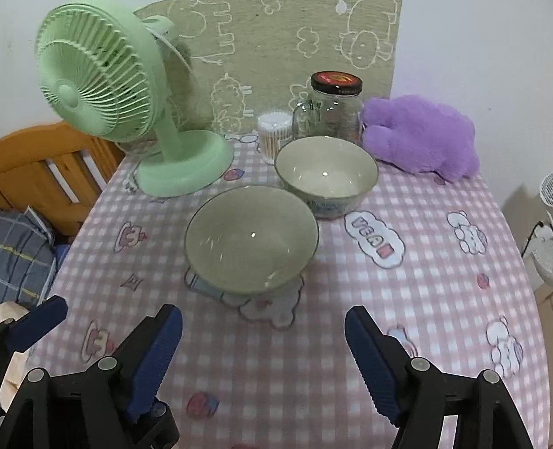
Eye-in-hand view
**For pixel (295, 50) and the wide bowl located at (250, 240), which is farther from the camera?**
pixel (295, 50)

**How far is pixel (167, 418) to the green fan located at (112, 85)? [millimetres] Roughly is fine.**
278 mm

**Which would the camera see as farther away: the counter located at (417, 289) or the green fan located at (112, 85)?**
the counter

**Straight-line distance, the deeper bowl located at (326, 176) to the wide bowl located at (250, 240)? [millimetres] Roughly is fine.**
139 mm

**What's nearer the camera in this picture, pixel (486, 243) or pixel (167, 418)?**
pixel (167, 418)

